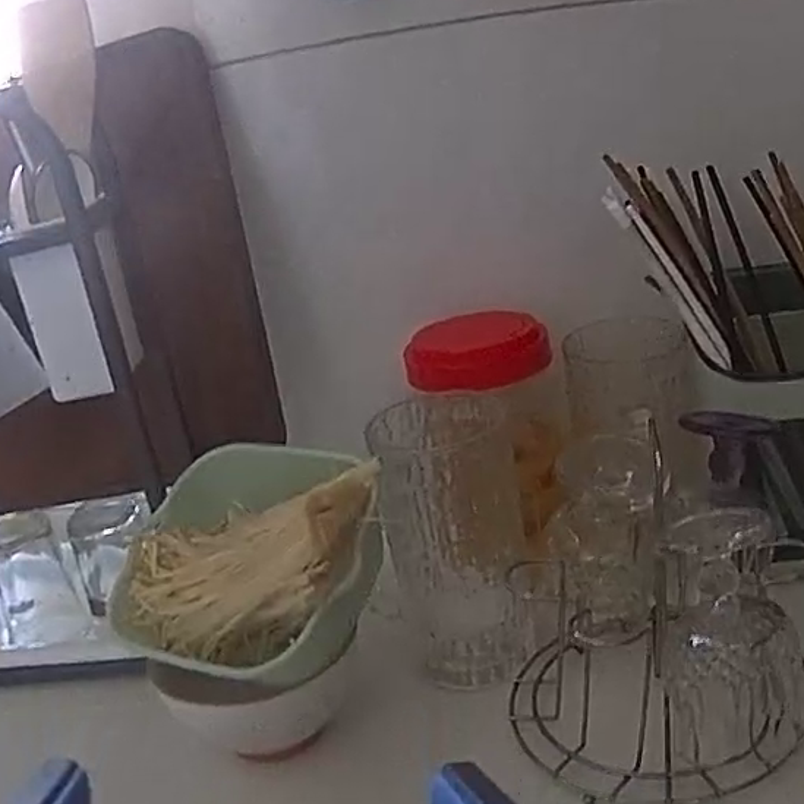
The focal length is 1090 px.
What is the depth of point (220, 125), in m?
0.663
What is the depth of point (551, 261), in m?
0.669
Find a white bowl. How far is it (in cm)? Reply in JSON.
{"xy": [251, 721], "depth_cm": 54.5}
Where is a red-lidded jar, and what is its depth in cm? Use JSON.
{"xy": [495, 350], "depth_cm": 62.3}
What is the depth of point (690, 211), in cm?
55.2
